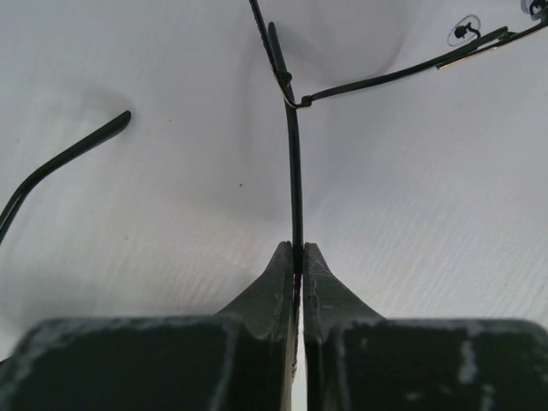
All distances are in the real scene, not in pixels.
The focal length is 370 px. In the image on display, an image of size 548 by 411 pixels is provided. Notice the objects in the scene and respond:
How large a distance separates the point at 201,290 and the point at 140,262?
0.03 metres

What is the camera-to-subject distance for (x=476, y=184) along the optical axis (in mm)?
152

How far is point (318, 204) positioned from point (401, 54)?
0.07 m

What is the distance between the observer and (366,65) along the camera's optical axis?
0.484ft

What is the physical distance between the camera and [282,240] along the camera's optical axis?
0.17m

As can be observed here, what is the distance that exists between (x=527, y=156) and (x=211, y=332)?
16.4 centimetres

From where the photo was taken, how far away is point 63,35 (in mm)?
160

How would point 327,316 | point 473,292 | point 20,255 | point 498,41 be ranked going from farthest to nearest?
point 20,255, point 473,292, point 498,41, point 327,316

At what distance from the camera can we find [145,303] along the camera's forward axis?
183mm

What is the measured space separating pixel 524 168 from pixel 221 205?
133mm

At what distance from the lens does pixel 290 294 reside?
9.2cm

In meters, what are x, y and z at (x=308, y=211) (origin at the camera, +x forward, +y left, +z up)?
(0.164, -0.016, -0.002)

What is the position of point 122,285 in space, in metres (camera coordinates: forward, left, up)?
(0.183, 0.072, -0.038)

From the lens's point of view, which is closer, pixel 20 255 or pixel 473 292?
pixel 473 292

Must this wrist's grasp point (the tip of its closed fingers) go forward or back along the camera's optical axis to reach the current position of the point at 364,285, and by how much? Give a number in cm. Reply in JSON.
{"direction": "forward", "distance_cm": 1.9}

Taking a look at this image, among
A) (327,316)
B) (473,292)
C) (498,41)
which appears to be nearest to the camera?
(327,316)

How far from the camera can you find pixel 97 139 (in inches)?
6.62

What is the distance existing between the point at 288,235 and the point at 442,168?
73mm

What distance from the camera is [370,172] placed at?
0.16 metres

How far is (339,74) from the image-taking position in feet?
0.49

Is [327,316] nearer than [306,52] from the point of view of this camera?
Yes

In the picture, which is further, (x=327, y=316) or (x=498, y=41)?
(x=498, y=41)

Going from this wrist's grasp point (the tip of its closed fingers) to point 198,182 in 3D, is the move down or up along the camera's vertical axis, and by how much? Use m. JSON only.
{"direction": "up", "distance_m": 0.029}

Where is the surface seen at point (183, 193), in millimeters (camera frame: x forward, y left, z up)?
(169, 40, 5)

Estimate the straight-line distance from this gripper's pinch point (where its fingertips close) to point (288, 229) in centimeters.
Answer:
2.0

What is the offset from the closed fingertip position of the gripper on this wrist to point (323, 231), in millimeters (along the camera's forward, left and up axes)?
(16, -12, 7)

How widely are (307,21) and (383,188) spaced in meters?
0.07
